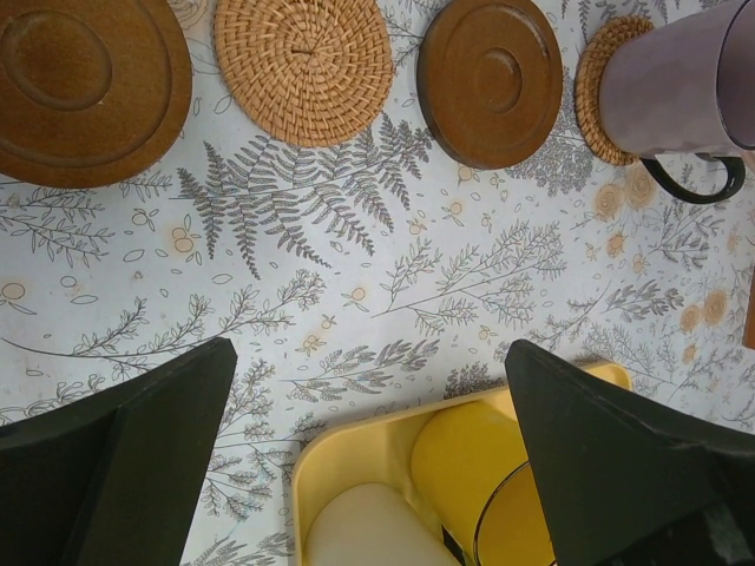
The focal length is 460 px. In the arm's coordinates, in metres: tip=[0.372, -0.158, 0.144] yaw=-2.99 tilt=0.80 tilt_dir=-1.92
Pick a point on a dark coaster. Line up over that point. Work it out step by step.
Dark coaster: at (488, 65)
Going straight down, the gripper lands at: (271, 283)
Offset right in the image ≈ 0.142 m
Offset up in the image ≈ 0.132 m
Image right, in the arm's axes = (cos(yaw), sin(yaw)) = (cos(-2.99), sin(-2.99)) = (-0.989, -0.151)
Image up, in the arm's axes = (-sin(yaw), cos(yaw)) = (0.151, -0.989)
Move = offset right × image right + offset up × image up = 0.142 × (-0.989, -0.151) + 0.132 × (0.151, -0.989) = (-0.121, -0.152) m
Target = tip + move = (0.372, -0.158) + (-0.121, -0.152) = (0.251, -0.310) m
Distance to move = √((-0.121)² + (-0.152)²) = 0.194 m
Lined up before the move (within 0.02 m)? 0.194 ≥ 0.02, so no
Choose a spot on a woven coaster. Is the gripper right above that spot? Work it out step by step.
Woven coaster: at (304, 64)
Going straight down, the gripper lands at: (271, 283)
Offset right in the image ≈ 0.021 m
Offset up in the image ≈ 0.119 m
Image right, in the arm's axes = (cos(yaw), sin(yaw)) = (cos(-2.99), sin(-2.99)) = (-0.989, -0.151)
Image up, in the arm's axes = (-sin(yaw), cos(yaw)) = (0.151, -0.989)
Move = offset right × image right + offset up × image up = 0.021 × (-0.989, -0.151) + 0.119 × (0.151, -0.989) = (-0.003, -0.121) m
Target = tip + move = (0.372, -0.158) + (-0.003, -0.121) = (0.369, -0.279) m
Distance to move = √((-0.003)² + (-0.121)²) = 0.121 m
Lined up (within 0.02 m)? 0.121 ≥ 0.02, so no
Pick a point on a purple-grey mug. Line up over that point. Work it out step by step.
Purple-grey mug: at (677, 85)
Going straight down, the gripper lands at: (271, 283)
Offset right in the image ≈ 0.233 m
Offset up in the image ≈ 0.117 m
Image right, in the arm's axes = (cos(yaw), sin(yaw)) = (cos(-2.99), sin(-2.99)) = (-0.989, -0.151)
Image up, in the arm's axes = (-sin(yaw), cos(yaw)) = (0.151, -0.989)
Move = offset right × image right + offset up × image up = 0.233 × (-0.989, -0.151) + 0.117 × (0.151, -0.989) = (-0.213, -0.151) m
Target = tip + move = (0.372, -0.158) + (-0.213, -0.151) = (0.159, -0.309) m
Distance to move = √((-0.213)² + (-0.151)²) = 0.261 m
Lined up before the move (within 0.02 m)? 0.261 ≥ 0.02, so no
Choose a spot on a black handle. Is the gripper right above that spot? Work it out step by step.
Black handle: at (735, 165)
Going straight down, the gripper lands at: (271, 283)
Offset right in the image ≈ 0.279 m
Offset up in the image ≈ 0.070 m
Image right, in the arm's axes = (cos(yaw), sin(yaw)) = (cos(-2.99), sin(-2.99)) = (-0.989, -0.151)
Image up, in the arm's axes = (-sin(yaw), cos(yaw)) = (0.151, -0.989)
Move = offset right × image right + offset up × image up = 0.279 × (-0.989, -0.151) + 0.070 × (0.151, -0.989) = (-0.265, -0.111) m
Target = tip + move = (0.372, -0.158) + (-0.265, -0.111) = (0.107, -0.269) m
Distance to move = √((-0.265)² + (-0.111)²) = 0.287 m
Lined up (within 0.02 m)? 0.287 ≥ 0.02, so no
